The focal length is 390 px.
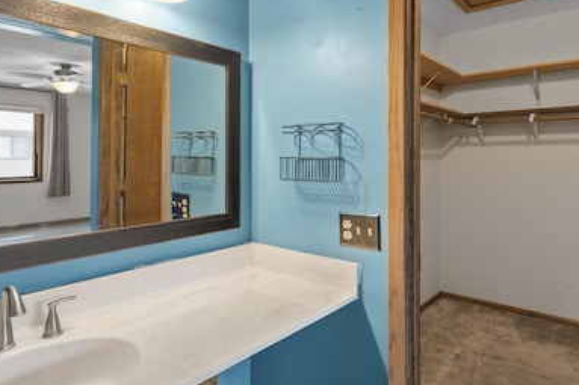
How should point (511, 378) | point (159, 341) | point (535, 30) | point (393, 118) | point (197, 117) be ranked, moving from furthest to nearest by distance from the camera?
point (535, 30) > point (511, 378) > point (197, 117) > point (393, 118) > point (159, 341)

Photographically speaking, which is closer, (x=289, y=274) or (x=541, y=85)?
(x=289, y=274)

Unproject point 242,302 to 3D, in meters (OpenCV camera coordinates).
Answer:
(-0.16, 0.37, 1.37)

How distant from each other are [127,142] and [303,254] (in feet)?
2.65

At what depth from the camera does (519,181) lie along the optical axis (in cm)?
329

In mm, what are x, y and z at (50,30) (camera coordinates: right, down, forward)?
(-737, -503, 1176)

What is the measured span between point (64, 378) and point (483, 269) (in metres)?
3.37

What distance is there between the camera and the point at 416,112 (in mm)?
1345

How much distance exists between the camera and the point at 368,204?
4.74 ft

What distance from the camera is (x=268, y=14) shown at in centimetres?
169

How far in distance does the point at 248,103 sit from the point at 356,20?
63 cm

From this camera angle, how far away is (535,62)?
10.1 ft

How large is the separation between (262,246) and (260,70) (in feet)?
2.63

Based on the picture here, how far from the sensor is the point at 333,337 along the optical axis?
5.17ft

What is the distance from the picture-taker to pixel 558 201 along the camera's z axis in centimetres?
313

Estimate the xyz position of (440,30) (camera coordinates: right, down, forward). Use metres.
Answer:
(1.37, -1.48, 3.43)

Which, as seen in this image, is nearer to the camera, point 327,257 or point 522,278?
point 327,257

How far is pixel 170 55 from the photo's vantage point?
4.87ft

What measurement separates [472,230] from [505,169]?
612mm

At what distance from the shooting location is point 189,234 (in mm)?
1592

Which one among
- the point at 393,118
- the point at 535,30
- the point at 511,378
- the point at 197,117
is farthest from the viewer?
the point at 535,30

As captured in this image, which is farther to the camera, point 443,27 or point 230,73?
point 443,27

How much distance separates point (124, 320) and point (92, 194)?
434 millimetres
